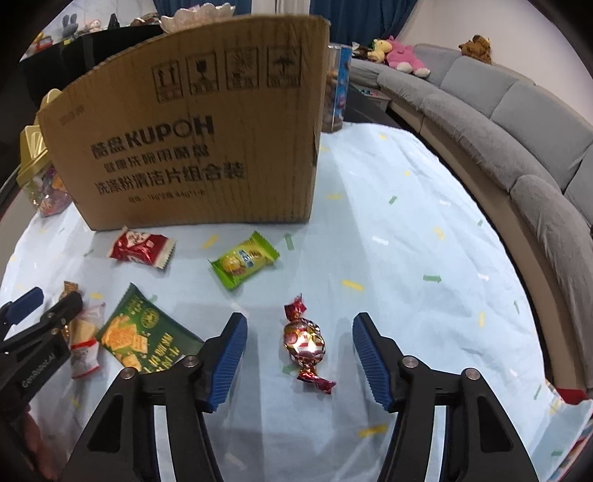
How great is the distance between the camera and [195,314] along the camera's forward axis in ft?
0.438

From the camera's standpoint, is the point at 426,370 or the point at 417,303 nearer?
the point at 426,370

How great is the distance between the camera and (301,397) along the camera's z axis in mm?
108

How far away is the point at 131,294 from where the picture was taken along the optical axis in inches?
5.12

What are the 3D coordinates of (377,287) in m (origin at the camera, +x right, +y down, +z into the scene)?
(0.054, 0.022, 0.151)

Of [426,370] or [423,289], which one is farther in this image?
[423,289]

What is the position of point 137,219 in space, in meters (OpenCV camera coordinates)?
(-0.144, -0.032, 0.163)

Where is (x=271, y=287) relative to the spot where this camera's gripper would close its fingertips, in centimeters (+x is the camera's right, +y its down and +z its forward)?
(-2.0, -1.5, 1.9)

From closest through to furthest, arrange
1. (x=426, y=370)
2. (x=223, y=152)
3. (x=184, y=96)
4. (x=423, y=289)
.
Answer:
(x=426, y=370)
(x=184, y=96)
(x=223, y=152)
(x=423, y=289)

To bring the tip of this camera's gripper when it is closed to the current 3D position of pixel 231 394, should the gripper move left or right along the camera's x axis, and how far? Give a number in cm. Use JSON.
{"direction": "left", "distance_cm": 4.0}

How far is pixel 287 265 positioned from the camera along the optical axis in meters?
0.160

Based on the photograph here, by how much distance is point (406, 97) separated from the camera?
1006 mm

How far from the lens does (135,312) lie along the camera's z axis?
0.390ft

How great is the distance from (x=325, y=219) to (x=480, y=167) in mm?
822

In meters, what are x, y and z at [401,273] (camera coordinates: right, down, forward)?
(0.075, 0.013, 0.158)

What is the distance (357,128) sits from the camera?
12.35 inches

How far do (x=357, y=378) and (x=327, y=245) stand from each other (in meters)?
0.097

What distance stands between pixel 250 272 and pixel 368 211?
0.117 metres

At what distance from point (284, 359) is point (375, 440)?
2.88 inches

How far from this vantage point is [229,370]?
0.088m

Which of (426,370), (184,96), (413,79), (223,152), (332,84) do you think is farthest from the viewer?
(413,79)

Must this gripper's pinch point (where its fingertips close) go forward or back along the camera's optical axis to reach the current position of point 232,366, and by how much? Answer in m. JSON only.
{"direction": "back", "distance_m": 0.038}

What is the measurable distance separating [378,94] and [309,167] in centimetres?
174.4

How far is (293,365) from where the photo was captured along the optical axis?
11.9 centimetres

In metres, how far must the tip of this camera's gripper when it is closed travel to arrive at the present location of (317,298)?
0.020

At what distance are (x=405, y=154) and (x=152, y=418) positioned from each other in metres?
0.358

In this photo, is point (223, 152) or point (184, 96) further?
point (223, 152)
